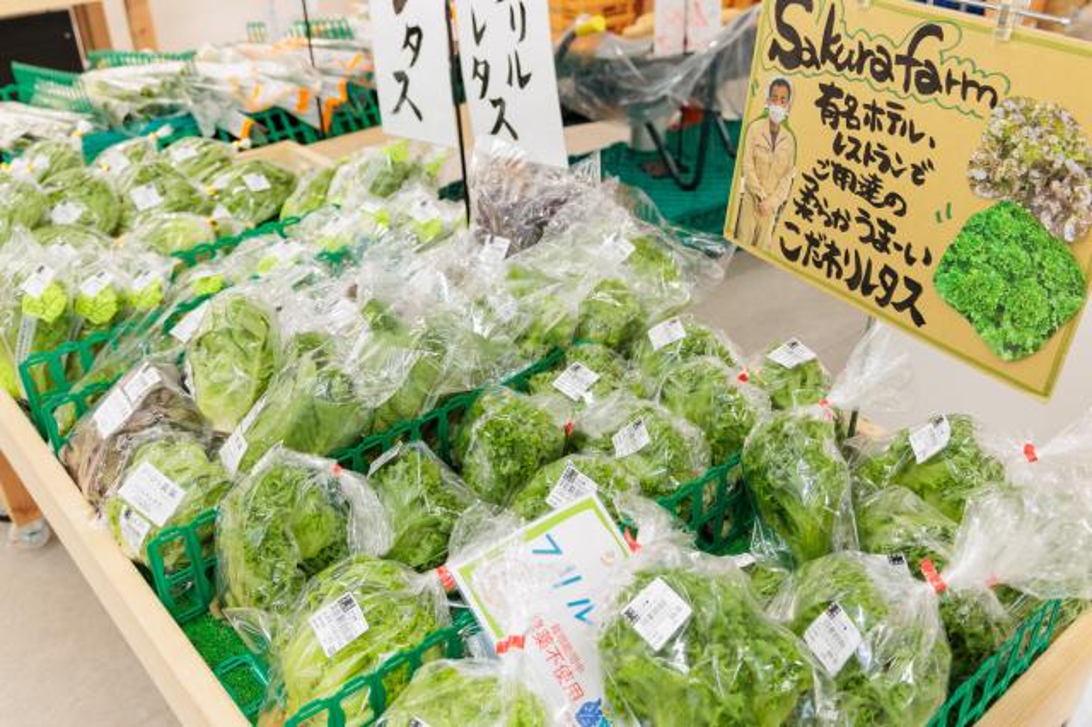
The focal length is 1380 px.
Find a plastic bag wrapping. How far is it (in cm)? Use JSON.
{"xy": [290, 531], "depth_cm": 160.7}
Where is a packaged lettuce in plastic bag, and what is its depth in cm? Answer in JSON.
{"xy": [816, 454], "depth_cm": 162.0}
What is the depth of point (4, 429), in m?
2.040
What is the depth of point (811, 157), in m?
1.802
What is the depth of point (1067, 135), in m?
1.525
